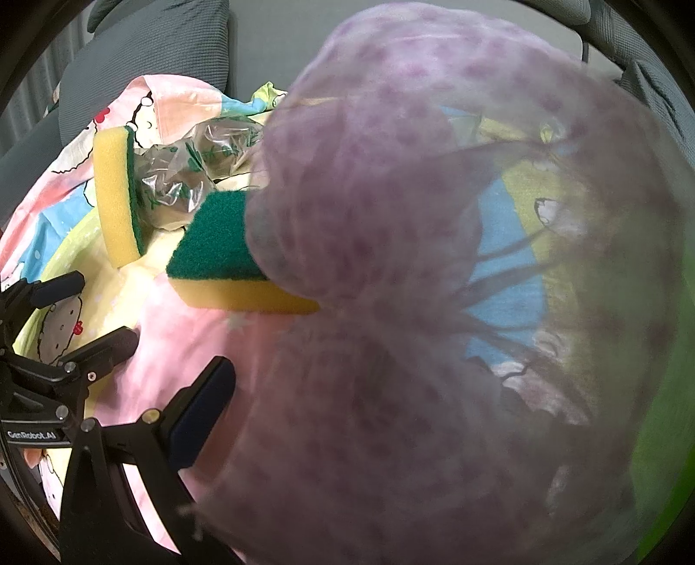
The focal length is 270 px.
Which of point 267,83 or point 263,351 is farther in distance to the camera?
point 267,83

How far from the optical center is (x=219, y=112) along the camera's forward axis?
355 millimetres

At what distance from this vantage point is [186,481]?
0.07 meters

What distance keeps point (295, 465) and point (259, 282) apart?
0.07 metres

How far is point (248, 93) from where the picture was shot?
16.95 inches

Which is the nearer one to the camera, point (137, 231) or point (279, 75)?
point (137, 231)

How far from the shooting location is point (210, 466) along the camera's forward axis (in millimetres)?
76

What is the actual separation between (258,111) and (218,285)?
0.47m

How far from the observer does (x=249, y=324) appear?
0.12 meters

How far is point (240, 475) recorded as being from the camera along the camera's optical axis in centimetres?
7.5

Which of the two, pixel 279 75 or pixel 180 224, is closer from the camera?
pixel 180 224

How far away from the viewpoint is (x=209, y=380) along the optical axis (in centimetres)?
8.3

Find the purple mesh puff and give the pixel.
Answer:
[435, 282]

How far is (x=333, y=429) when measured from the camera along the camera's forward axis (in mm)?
88

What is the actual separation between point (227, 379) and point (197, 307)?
1.96 inches

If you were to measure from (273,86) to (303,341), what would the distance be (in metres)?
0.54

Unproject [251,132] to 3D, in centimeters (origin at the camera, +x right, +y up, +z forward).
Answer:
(-8.4, 12.8, 19.0)

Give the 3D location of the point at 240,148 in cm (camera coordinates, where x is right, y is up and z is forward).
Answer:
(-9.2, 11.3, 19.0)
